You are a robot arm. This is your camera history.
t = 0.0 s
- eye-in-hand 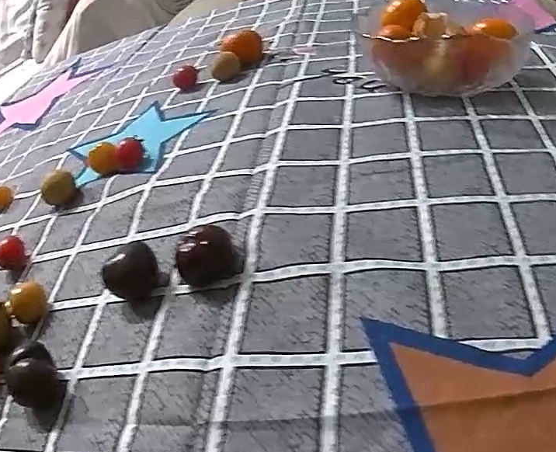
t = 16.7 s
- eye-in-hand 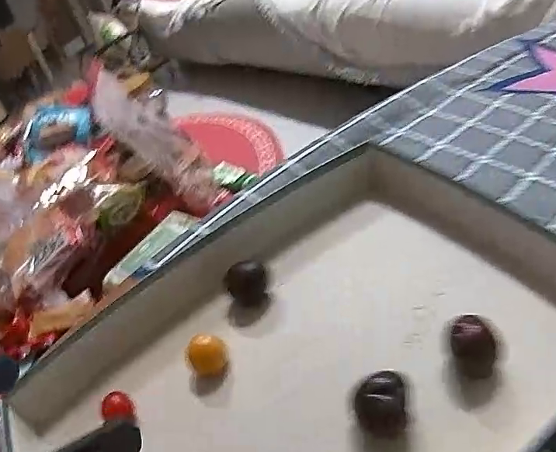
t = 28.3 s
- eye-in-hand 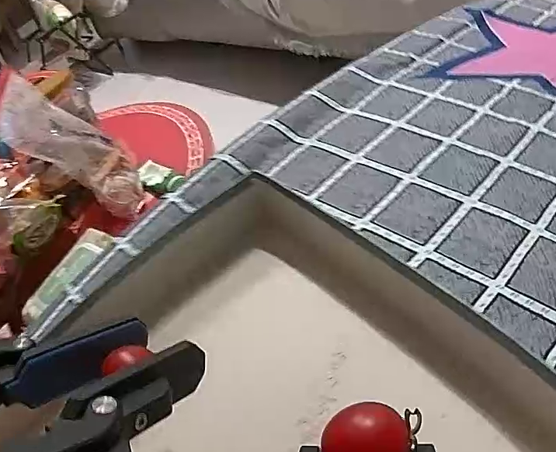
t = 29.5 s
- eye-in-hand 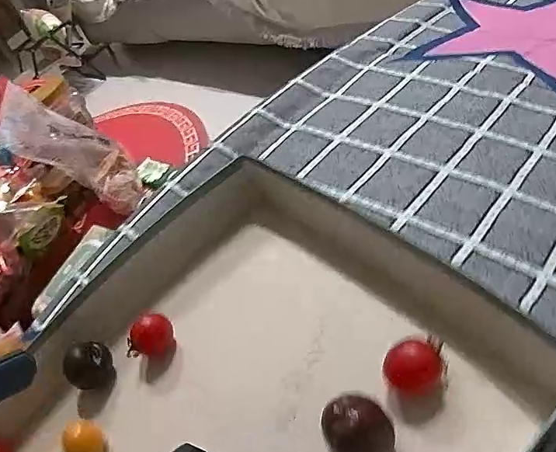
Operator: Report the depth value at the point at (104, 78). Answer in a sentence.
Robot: Measured from the camera, the point at (104, 78) is 247.6 centimeters away.
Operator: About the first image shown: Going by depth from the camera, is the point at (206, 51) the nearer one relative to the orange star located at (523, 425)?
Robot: no
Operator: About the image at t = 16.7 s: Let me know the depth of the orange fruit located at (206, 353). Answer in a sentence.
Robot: From the lens, the orange fruit located at (206, 353) is about 23.3 centimeters away.
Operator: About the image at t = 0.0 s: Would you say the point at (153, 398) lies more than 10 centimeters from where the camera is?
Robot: yes
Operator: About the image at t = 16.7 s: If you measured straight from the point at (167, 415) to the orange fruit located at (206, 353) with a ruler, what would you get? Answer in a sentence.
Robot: The estimated distance from the orange fruit located at (206, 353) to the point at (167, 415) is 4.0 centimeters.
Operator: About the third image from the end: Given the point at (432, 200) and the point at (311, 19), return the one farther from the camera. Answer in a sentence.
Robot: Of the point at (432, 200) and the point at (311, 19), the one sitting further away is the point at (311, 19).
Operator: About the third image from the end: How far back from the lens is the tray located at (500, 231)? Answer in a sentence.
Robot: The camera is separated from the tray located at (500, 231) by 23.7 centimeters.
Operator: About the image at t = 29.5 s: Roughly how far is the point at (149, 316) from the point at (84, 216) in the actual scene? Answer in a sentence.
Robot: As the crow flies, the point at (149, 316) to the point at (84, 216) is 51.2 centimeters.
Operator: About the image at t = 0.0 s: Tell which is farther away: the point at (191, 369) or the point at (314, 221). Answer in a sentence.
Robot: Between the point at (191, 369) and the point at (314, 221), the one lying at greater depth is the point at (314, 221).
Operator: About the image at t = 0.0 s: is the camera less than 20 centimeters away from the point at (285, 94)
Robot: no
